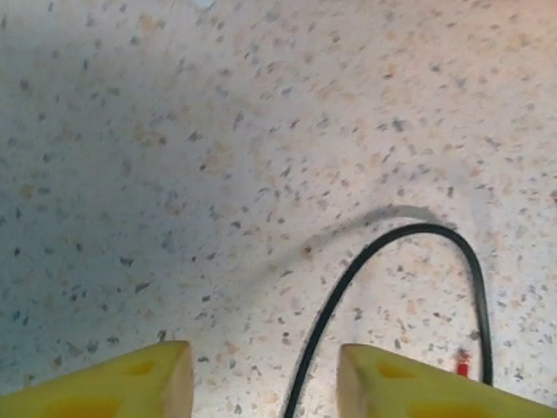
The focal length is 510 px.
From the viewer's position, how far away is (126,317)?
5.06 inches

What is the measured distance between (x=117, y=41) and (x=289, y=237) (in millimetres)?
71

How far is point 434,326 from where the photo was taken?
6.56 inches

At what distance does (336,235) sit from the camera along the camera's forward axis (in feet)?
0.505

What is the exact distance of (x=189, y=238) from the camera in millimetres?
136

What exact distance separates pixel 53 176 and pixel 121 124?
0.022 m

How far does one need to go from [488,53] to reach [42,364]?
0.172 meters

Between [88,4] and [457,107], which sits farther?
[457,107]

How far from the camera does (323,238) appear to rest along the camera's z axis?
0.499ft

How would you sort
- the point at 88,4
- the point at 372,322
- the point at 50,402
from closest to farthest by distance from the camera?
the point at 50,402, the point at 88,4, the point at 372,322

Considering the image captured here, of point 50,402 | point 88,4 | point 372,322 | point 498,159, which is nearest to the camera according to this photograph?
point 50,402

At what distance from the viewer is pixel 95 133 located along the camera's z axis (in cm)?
12.7

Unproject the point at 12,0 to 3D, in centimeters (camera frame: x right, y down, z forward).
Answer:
(-6.6, -5.1, 12.0)

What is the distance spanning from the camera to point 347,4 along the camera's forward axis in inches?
6.27

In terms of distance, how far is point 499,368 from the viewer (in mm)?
177

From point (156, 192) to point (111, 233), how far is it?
0.016m

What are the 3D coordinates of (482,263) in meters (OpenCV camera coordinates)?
(0.069, 0.018, 0.176)

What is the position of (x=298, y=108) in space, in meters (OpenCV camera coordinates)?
(0.006, -0.030, 0.151)

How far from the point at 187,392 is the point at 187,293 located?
0.150ft

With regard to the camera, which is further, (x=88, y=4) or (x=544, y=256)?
(x=544, y=256)

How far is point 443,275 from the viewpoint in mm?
169

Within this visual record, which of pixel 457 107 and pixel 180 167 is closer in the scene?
pixel 180 167
